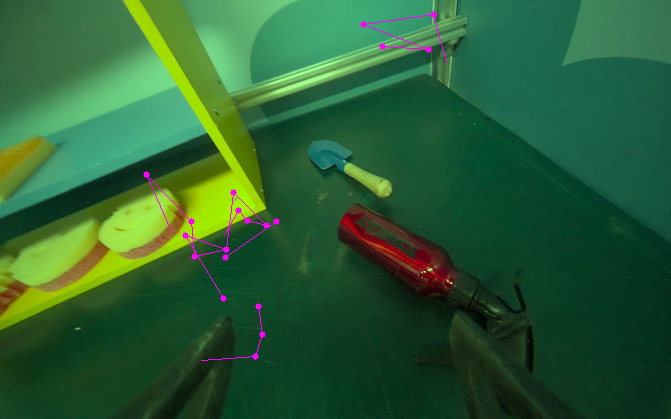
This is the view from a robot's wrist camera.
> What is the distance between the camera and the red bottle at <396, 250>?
21.9 centimetres
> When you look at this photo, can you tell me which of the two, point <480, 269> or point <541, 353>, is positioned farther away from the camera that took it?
point <480, 269>
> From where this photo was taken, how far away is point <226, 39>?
45.3 centimetres
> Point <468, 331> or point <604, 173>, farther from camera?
point <604, 173>
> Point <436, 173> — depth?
33.3 centimetres
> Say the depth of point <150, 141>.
27.0 centimetres
